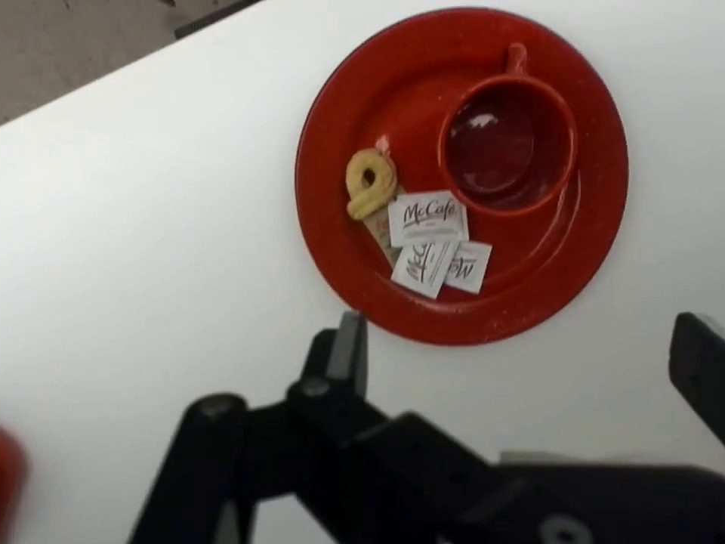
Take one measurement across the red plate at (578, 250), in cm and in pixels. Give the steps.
Real size ~ 26.6 cm
Edge pixels: (295, 171), (628, 182)
Size in pixels = sqrt((628 - 295)**2 + (182 - 171)**2) = 333 px
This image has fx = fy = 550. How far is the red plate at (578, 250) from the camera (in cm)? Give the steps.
Depth = focal length * real size / size in pixels = 550 * 26.6 / 333 = 43.9 cm
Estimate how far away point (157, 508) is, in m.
0.082
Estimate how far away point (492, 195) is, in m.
0.450
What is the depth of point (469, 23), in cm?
40.8
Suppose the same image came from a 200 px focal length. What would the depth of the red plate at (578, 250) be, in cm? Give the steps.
Depth = focal length * real size / size in pixels = 200 * 26.6 / 333 = 16.0 cm
